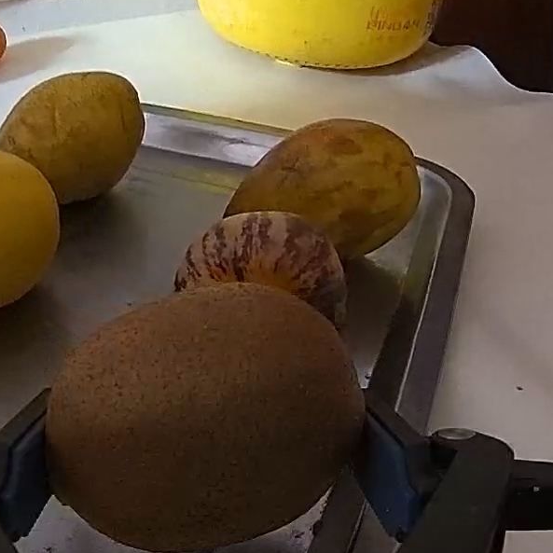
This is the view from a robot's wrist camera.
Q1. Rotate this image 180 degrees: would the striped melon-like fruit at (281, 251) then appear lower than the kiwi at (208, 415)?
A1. yes

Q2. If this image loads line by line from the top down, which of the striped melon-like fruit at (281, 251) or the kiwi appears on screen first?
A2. the striped melon-like fruit

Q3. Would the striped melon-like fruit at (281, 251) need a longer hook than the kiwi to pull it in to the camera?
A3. yes

